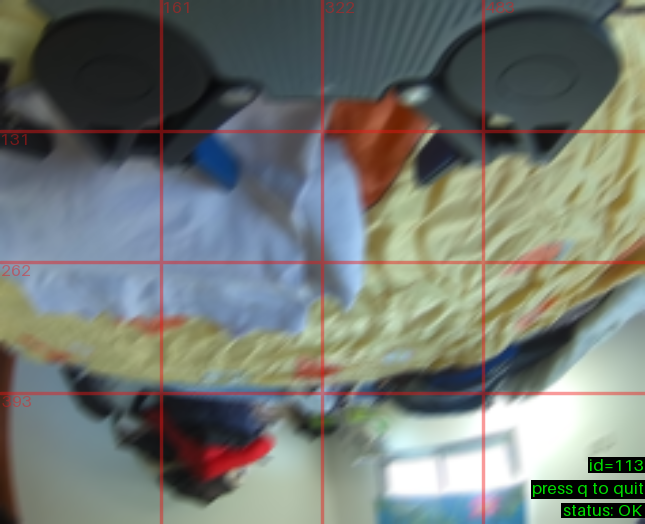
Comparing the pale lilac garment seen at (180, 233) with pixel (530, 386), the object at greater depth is pixel (530, 386).
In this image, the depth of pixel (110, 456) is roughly 1201 millimetres.
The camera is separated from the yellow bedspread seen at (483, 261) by 250 millimetres.
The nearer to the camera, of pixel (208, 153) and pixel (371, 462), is pixel (208, 153).
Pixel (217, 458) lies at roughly 1163 millimetres from the camera.
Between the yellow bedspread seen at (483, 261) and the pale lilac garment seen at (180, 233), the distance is 247 millimetres.
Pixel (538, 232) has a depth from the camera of 217 millimetres.
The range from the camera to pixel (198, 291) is 240 millimetres.
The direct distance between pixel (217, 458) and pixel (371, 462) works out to 1465 millimetres.
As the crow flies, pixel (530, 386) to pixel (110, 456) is 2255 millimetres.
